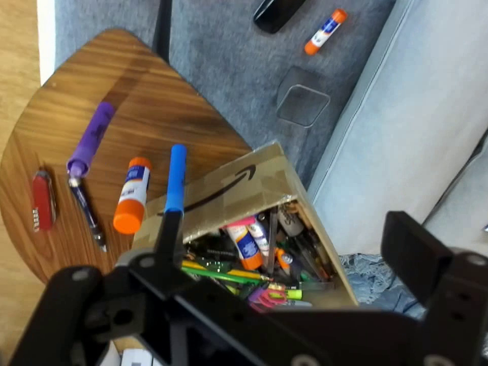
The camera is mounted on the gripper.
Operator: Estimate the true distance between the red pocketknife at (44, 201) and the dark pen at (88, 211).
Robot: Around 5cm
Operator: the depth at the purple marker at (91, 137)?
Robot: Around 34cm
Operator: Range to the red pocketknife at (44, 201)?
Robot: Around 45cm
Operator: How far is it from the purple marker at (91, 137) over to the glue stick at (133, 193)?
Robot: Around 7cm
